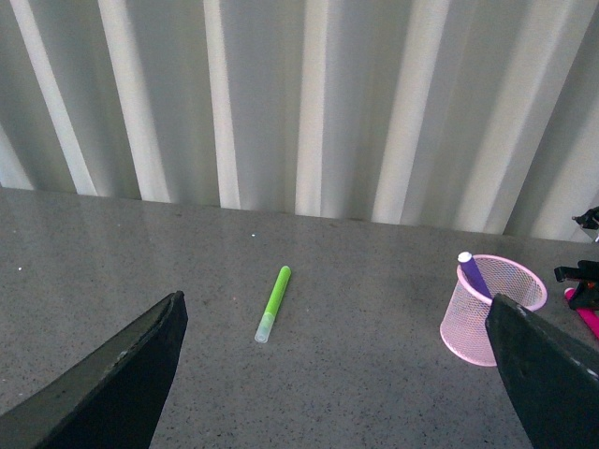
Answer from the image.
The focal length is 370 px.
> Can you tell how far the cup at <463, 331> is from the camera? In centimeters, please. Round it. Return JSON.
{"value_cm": 42}
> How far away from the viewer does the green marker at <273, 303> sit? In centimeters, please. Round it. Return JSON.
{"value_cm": 48}
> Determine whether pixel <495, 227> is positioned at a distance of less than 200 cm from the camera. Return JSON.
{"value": true}
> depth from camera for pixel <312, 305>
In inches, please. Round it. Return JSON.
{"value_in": 20}
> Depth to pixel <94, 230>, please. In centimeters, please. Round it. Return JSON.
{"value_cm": 63}
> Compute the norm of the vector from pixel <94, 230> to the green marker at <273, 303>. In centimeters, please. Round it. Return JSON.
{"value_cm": 36}
